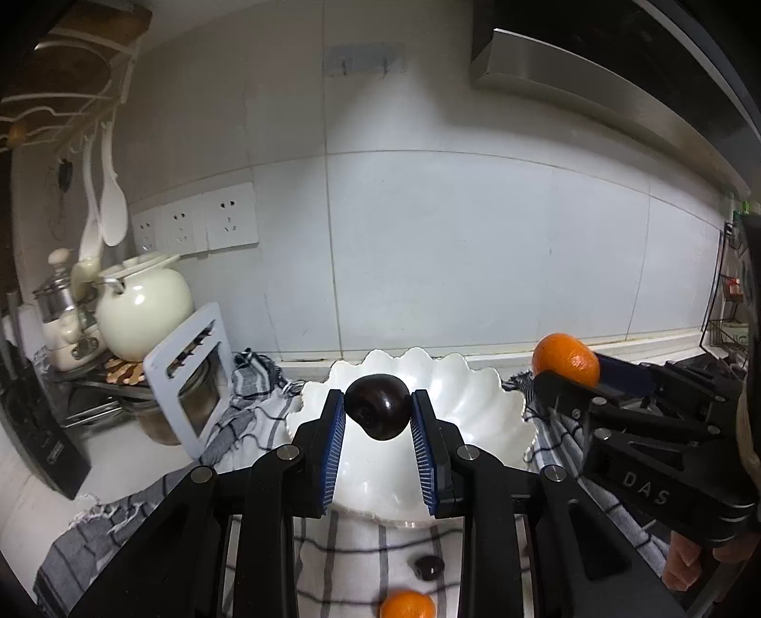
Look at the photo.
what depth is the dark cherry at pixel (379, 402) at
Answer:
Roughly 11.4 cm
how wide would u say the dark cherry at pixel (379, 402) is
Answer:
Roughly 2.8 cm
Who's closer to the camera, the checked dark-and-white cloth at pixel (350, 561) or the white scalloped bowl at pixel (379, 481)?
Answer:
The checked dark-and-white cloth
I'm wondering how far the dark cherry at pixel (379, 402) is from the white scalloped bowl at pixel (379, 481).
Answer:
Roughly 23.7 cm
